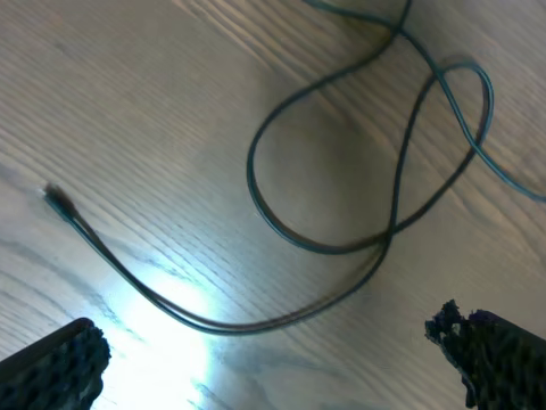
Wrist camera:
Looking through the camera, the spot at (356,242) is about 0.318 metres away.
Looking through the camera, the spot at (283,29) is about 0.310 metres away.
Looking through the camera, the spot at (172,171) is about 0.307 metres away.
Looking through the camera, the spot at (5,336) is about 0.302 metres away.
